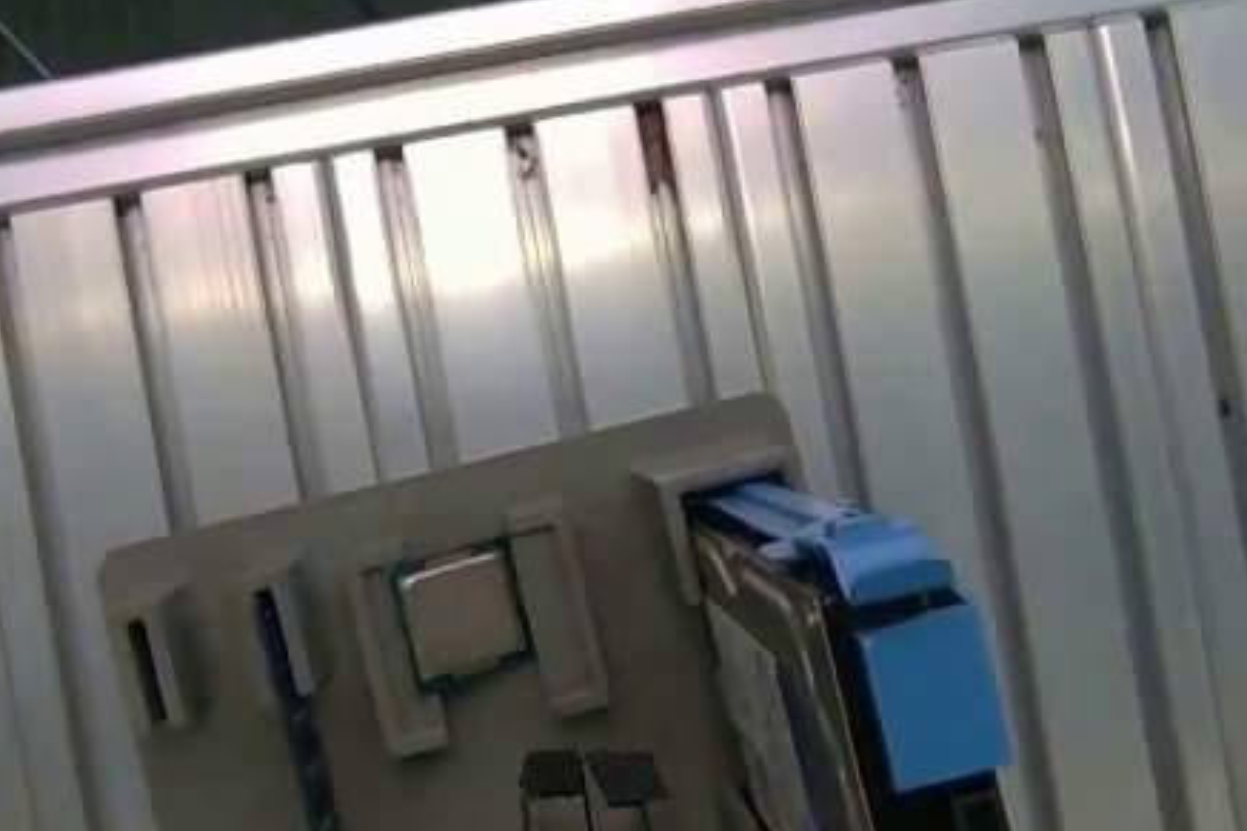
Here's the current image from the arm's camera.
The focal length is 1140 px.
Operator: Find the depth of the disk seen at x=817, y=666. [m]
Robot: about 0.193 meters
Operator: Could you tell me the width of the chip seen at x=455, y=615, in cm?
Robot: about 3.1 centimeters
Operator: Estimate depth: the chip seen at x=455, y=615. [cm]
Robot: about 32.0 centimeters
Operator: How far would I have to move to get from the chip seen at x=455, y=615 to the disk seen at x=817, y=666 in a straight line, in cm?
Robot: about 14.5 centimeters
